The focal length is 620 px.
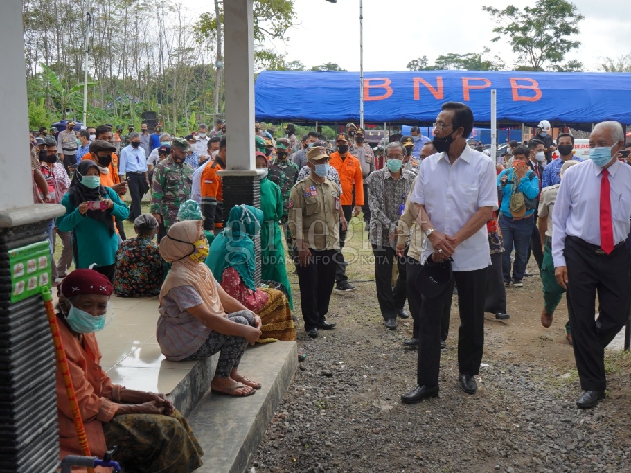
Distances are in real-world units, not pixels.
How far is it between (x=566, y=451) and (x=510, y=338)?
2546 mm

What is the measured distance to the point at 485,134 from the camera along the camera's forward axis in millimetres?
26438

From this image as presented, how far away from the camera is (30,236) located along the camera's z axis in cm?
237

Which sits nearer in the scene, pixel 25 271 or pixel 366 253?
pixel 25 271

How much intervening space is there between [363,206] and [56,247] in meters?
6.22

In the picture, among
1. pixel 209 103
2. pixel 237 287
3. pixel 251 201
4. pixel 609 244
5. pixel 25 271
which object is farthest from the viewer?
pixel 209 103

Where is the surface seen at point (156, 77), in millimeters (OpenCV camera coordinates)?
(-7527, -7498, 29261)

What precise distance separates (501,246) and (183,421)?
16.0 feet

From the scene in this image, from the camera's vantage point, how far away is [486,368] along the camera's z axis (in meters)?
5.38

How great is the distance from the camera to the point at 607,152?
4.39m

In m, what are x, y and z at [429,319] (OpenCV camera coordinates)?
(0.84, 0.61, 4.51)

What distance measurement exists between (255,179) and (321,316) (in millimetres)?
1663

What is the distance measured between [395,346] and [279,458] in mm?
2393

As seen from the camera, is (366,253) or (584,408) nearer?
(584,408)

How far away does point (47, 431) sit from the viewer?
246 centimetres

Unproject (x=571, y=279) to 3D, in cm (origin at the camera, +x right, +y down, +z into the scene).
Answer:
(189, 32, 451)

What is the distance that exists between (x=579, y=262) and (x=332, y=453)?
7.34 ft

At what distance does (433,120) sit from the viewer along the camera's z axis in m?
16.5

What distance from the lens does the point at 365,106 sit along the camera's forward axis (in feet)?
55.1

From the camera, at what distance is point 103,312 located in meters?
2.95

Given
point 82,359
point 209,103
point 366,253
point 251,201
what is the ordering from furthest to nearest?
1. point 209,103
2. point 366,253
3. point 251,201
4. point 82,359

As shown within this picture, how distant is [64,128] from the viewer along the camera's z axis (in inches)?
718

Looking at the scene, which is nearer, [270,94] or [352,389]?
[352,389]
